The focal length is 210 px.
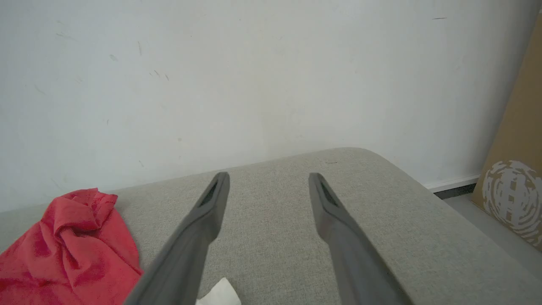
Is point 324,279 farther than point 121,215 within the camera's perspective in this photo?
No

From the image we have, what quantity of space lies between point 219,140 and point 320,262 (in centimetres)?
40.7

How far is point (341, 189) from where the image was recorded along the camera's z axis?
32.7cm

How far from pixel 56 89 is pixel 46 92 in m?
0.027

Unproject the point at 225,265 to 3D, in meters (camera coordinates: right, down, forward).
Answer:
(-0.049, 0.124, 0.227)

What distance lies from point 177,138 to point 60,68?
28.4 centimetres

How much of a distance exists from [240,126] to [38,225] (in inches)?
15.67

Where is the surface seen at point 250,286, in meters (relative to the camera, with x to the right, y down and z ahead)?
(-0.019, 0.133, 0.203)

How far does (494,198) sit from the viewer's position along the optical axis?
0.607 m

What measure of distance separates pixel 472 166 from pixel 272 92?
728 millimetres

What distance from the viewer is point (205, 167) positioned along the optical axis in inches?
23.04

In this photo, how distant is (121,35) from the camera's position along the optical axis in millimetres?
420

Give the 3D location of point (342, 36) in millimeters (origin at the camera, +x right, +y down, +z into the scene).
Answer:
(164, -260, 466)

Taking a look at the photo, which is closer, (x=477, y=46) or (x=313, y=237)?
(x=313, y=237)

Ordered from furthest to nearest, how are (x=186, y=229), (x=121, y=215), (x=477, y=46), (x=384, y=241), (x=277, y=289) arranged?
(x=477, y=46) → (x=121, y=215) → (x=384, y=241) → (x=277, y=289) → (x=186, y=229)

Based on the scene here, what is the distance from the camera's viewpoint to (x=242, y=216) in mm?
293

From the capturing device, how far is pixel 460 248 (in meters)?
0.220

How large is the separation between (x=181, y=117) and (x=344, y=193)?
1.354 feet

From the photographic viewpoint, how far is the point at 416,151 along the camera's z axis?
24.87 inches

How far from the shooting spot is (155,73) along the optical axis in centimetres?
46.1

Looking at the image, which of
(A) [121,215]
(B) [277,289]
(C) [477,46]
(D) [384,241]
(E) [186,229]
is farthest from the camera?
(C) [477,46]

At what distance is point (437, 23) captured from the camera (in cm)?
47.1

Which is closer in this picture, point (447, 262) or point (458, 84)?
point (447, 262)
